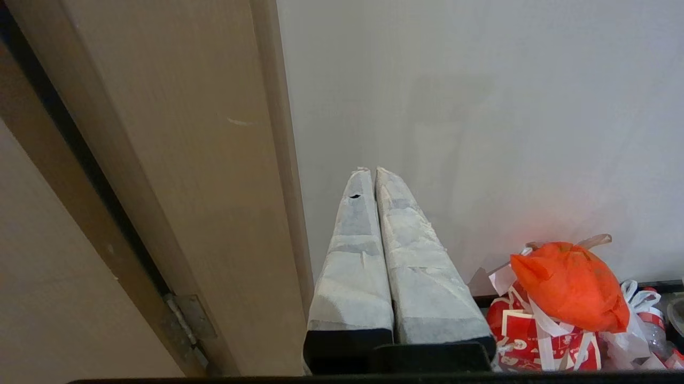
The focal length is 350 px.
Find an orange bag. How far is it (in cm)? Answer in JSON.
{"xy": [568, 281], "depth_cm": 68.6}
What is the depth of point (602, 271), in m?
0.725
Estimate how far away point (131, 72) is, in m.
0.370
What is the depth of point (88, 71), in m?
0.374
